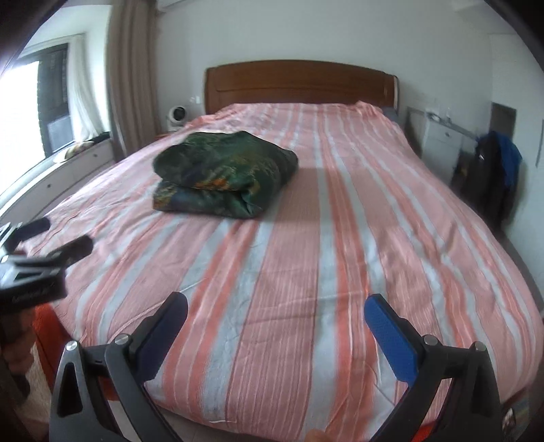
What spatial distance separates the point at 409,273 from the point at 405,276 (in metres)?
0.013

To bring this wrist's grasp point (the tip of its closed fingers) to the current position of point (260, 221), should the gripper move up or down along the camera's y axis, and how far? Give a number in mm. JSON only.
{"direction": "up", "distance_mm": 59}

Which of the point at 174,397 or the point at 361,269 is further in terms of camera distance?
the point at 361,269

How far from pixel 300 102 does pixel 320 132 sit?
62.1 centimetres

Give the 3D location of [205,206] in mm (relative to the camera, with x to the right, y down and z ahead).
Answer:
(-138, -53, 398)

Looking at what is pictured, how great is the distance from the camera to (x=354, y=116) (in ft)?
4.478

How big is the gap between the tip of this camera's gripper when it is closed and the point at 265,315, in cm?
12.8

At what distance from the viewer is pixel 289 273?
294 millimetres

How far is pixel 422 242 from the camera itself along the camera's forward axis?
0.351 metres

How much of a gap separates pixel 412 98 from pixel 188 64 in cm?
223.7

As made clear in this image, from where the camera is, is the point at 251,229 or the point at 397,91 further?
the point at 397,91

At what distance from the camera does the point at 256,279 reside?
0.285 meters

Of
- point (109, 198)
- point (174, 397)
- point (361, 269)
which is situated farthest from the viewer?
point (109, 198)

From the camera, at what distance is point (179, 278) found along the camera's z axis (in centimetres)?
28.3

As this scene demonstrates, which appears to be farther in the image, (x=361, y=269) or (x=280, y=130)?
(x=280, y=130)

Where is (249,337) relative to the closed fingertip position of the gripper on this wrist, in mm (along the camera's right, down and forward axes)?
(-30, 81, 88)

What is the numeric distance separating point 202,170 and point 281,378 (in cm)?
35.7

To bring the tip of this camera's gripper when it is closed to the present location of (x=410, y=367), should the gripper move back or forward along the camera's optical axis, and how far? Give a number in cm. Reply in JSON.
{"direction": "back", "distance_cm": 7.5}

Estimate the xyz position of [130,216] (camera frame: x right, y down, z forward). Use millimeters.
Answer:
(-343, -40, 413)

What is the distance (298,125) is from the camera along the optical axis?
1.232 m

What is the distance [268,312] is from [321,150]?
0.773 metres

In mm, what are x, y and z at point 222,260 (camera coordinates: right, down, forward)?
(-79, 41, 313)

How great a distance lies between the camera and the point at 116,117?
4.589ft

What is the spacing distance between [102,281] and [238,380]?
11.00 inches

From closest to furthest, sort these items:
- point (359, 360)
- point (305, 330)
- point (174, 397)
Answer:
point (174, 397)
point (359, 360)
point (305, 330)

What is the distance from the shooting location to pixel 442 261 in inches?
12.12

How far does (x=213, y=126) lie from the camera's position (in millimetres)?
1284
